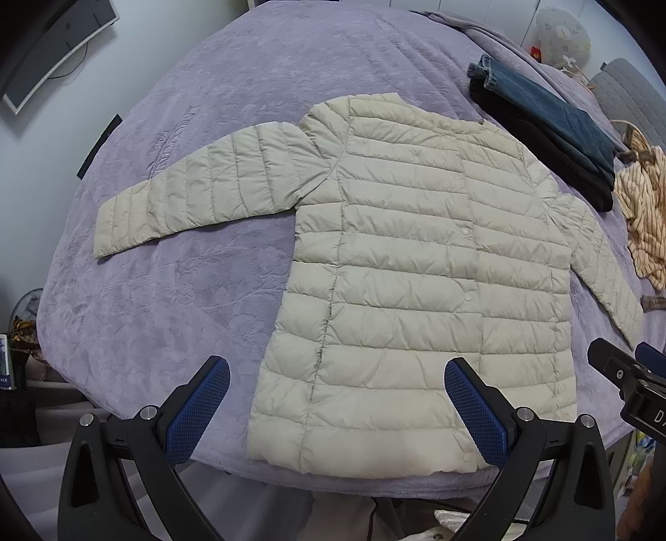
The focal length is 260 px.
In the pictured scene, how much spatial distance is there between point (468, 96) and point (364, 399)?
25.11 inches

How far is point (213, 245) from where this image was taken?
30.5 centimetres

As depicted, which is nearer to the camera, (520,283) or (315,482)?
(315,482)

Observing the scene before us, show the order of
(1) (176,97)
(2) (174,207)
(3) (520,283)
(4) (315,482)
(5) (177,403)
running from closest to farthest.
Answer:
(5) (177,403) → (4) (315,482) → (3) (520,283) → (2) (174,207) → (1) (176,97)

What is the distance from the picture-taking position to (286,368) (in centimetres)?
23.8

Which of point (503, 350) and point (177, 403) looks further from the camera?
point (503, 350)

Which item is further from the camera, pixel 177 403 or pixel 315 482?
pixel 315 482

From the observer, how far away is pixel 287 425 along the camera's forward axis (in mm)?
212

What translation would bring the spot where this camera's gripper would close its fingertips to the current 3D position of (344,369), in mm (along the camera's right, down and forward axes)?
(10, 48, 107)

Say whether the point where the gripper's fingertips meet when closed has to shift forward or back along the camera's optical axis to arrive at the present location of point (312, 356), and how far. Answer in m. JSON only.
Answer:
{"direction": "forward", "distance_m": 0.111}

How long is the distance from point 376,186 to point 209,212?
0.730 feet

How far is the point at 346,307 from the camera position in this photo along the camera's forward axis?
0.257m

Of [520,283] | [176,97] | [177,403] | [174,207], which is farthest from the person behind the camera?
[176,97]

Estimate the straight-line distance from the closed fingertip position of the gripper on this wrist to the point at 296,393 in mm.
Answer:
125

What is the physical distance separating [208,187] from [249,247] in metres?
0.117

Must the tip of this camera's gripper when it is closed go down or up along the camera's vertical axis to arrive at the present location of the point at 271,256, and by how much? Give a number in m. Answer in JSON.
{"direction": "up", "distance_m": 0.068}

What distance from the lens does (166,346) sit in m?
0.268

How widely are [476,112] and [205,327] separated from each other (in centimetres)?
63.1

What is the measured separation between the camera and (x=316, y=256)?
279 mm

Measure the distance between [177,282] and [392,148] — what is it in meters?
0.349

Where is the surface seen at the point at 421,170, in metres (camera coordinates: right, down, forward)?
(0.118, -0.155, 0.314)

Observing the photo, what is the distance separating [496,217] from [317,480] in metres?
0.404

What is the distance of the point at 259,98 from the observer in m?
0.398

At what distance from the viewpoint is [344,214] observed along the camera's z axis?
0.955 ft

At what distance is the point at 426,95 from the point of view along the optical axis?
0.395 meters

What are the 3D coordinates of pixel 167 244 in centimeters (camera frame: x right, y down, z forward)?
(-23.7, -5.5, 30.7)

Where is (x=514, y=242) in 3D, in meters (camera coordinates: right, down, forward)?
(0.245, -0.056, 0.285)
